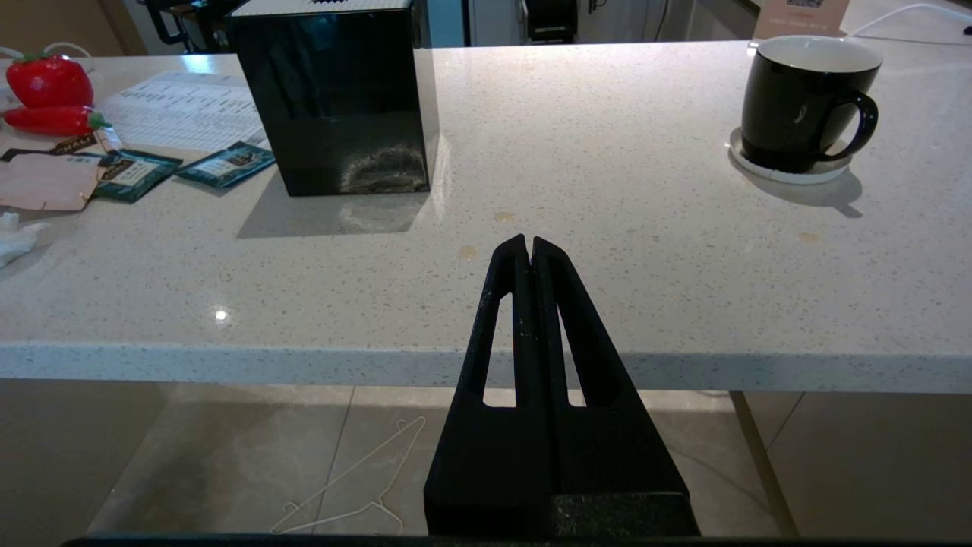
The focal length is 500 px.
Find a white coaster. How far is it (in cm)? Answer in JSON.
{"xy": [828, 169], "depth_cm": 42.3}
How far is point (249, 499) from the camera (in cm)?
112.3
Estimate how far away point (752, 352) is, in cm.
29.2
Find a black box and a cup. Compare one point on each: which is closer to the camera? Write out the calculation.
Black box: at (336, 55), depth ≈ 33.8 cm
Cup: at (815, 71), depth ≈ 37.3 cm
Comparison: 33.8 < 37.3
Closer: black box
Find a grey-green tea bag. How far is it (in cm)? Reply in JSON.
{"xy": [238, 162], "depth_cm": 45.2}
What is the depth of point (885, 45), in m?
0.641
